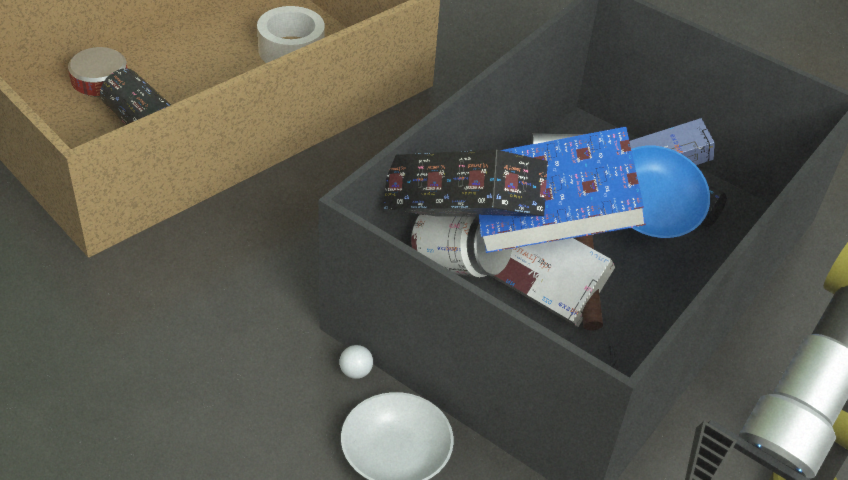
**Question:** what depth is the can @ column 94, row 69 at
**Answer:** Approximately 1.66 m

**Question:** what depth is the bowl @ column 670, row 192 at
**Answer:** Approximately 1.50 m

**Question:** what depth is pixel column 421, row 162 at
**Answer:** Approximately 1.28 m

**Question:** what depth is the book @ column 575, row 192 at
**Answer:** Approximately 1.29 m

